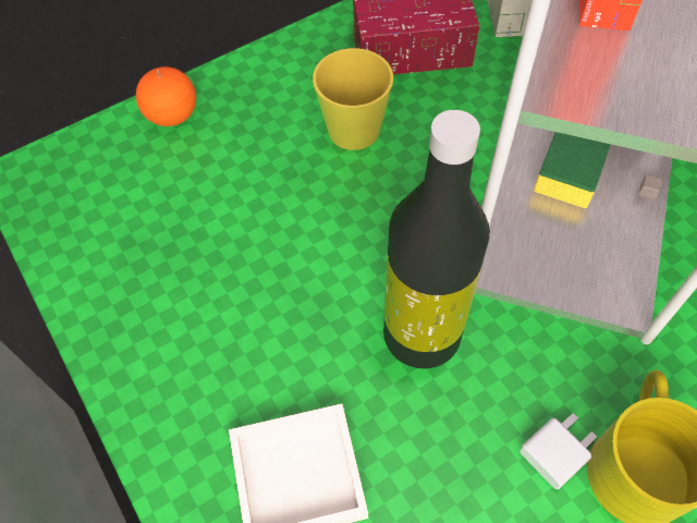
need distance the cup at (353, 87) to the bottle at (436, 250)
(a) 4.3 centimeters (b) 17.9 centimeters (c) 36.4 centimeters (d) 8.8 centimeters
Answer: c
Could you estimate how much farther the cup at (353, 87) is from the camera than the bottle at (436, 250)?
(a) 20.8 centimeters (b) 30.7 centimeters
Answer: b
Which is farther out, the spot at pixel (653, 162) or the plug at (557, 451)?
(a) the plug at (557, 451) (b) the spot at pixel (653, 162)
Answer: b
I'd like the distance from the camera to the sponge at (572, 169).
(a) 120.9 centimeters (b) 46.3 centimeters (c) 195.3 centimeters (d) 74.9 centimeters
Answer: d
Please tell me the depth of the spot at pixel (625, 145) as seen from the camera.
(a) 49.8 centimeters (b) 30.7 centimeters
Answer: a
